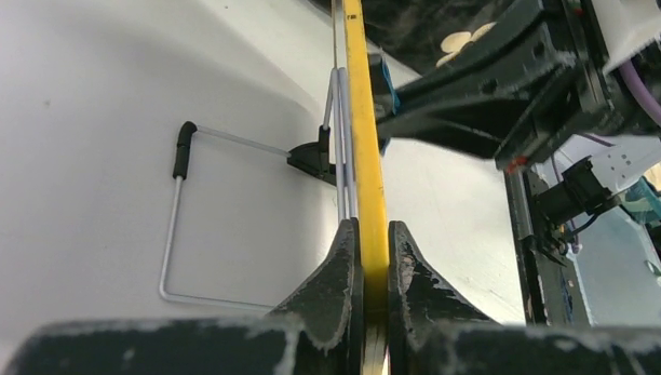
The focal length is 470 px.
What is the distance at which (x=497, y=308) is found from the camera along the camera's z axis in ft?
1.810

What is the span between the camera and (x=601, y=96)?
0.642 ft

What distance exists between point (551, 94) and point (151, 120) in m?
0.304

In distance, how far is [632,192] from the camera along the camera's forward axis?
3.660 feet

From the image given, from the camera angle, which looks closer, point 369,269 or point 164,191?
point 369,269

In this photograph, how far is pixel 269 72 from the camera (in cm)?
51.7

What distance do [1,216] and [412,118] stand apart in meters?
0.243

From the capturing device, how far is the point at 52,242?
29.9cm

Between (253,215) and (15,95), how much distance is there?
0.596ft

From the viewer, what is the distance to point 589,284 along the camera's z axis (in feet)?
2.461

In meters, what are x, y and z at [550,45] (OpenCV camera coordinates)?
(0.100, -0.065, 0.200)

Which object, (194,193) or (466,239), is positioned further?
(466,239)

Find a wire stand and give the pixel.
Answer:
(173, 219)

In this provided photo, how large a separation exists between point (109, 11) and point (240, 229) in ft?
0.741

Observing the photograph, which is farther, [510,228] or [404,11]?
[510,228]

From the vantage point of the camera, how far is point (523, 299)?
0.600m

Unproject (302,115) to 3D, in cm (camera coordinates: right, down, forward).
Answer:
(-2.9, -7.9, 51.4)

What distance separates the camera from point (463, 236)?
1.938 ft
